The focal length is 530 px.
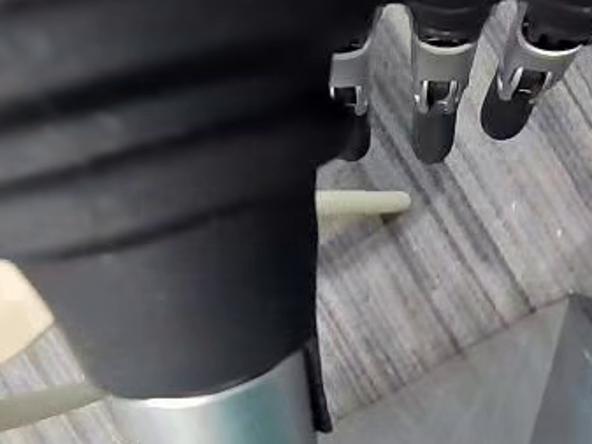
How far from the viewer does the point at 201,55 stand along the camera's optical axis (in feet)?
0.161

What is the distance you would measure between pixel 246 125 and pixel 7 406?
0.589m

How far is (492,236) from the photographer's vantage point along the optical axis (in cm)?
56.8

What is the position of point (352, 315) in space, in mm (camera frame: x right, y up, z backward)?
(70, -116, -652)

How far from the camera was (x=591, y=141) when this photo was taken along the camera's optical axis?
1.703 ft

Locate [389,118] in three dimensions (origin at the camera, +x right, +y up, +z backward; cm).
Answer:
(10.5, 11.5, -61.2)

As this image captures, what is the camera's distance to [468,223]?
0.579 metres

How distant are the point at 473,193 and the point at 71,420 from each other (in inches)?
31.29

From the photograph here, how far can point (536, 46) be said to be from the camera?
13.0 cm

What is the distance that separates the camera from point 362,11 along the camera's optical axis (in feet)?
0.198

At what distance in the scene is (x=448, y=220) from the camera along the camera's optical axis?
58.8 centimetres

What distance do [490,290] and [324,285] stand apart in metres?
0.205

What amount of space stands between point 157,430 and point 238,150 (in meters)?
0.034

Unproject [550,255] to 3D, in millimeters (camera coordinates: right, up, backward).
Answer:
(270, -34, -542)

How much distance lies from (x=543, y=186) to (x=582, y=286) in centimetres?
11.3

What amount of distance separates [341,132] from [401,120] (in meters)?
0.566

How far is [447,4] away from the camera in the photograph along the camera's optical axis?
79 mm

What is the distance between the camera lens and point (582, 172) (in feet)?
1.720
